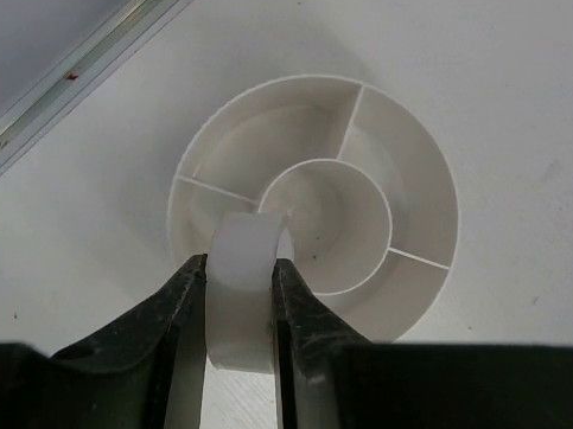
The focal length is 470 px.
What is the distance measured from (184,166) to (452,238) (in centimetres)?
14.1

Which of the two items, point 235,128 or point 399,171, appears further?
point 235,128

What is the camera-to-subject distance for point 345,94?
249 millimetres

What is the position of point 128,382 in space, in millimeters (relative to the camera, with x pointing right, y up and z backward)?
(-20, -22, -59)

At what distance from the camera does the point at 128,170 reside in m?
0.316

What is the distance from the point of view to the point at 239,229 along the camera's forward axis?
14.6 centimetres

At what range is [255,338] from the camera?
5.40 inches

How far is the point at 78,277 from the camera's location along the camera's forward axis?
12.44 inches

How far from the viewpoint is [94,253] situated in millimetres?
316

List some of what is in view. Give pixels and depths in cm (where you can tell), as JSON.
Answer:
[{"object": "dish", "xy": [428, 180], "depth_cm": 25.1}, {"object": "tape ring", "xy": [242, 319]}]

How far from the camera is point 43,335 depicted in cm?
31.5

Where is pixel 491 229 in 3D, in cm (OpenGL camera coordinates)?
(14.7, -1.1, -34.3)

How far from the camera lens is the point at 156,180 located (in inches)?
12.51

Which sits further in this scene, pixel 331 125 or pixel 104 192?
pixel 104 192

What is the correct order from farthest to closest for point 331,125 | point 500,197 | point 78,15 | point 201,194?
point 500,197 → point 78,15 → point 331,125 → point 201,194

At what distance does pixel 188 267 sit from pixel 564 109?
12.74 inches

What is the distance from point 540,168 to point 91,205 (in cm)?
32.0

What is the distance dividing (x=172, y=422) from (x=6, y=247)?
0.284m
